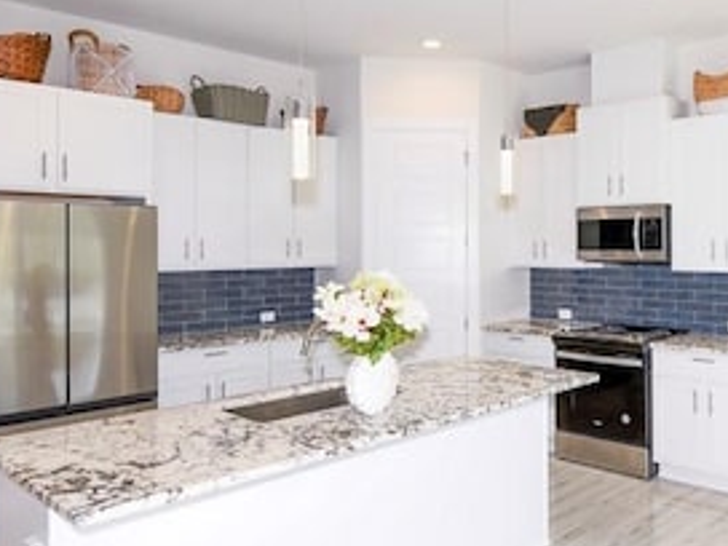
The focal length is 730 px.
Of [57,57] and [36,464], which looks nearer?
[36,464]

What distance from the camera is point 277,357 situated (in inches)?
201

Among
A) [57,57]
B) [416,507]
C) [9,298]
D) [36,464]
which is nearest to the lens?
[36,464]

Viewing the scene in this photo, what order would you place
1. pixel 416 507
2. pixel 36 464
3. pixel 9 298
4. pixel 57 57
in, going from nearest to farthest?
pixel 36 464, pixel 416 507, pixel 9 298, pixel 57 57

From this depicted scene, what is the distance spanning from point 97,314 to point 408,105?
256 centimetres

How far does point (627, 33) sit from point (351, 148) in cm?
216

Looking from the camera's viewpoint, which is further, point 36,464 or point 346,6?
point 346,6

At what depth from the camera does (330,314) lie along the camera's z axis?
8.53 ft

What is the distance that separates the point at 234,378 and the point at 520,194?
2.43 meters

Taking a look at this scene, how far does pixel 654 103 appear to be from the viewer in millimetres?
4429

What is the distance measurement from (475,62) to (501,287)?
5.68ft

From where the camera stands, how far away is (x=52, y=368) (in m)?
4.03

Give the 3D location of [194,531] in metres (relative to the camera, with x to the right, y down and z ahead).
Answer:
(-0.46, 0.75, 2.32)

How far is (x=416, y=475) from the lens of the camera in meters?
2.86

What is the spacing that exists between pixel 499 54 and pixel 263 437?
3.71 metres

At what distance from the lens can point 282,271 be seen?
577 cm

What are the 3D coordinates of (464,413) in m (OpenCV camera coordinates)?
(0.39, 0.51, 2.66)

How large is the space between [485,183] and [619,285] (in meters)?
1.27

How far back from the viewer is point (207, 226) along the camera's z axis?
5.05 metres

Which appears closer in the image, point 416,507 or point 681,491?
point 416,507

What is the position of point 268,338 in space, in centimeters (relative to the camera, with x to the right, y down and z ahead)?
(-56, 42, 505)

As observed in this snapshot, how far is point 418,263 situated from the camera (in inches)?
213

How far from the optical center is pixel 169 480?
208 centimetres
